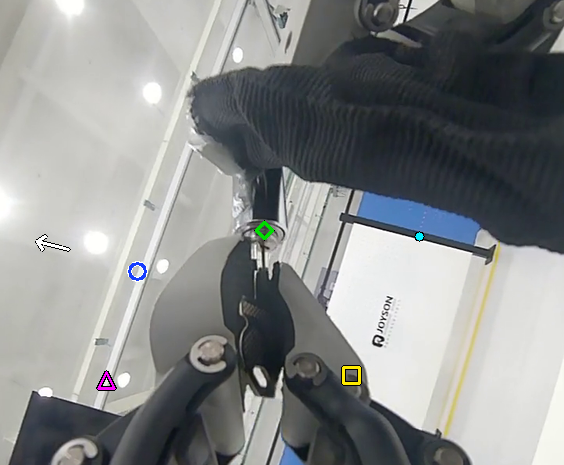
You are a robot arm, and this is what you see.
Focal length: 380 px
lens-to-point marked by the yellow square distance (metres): 0.1
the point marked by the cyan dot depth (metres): 2.9
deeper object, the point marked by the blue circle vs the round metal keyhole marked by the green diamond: point marked by the blue circle
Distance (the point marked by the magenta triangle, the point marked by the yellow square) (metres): 4.3
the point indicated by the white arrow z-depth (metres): 3.1
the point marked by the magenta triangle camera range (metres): 3.7
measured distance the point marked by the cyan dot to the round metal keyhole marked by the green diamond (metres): 3.0
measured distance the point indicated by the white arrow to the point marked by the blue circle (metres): 1.2
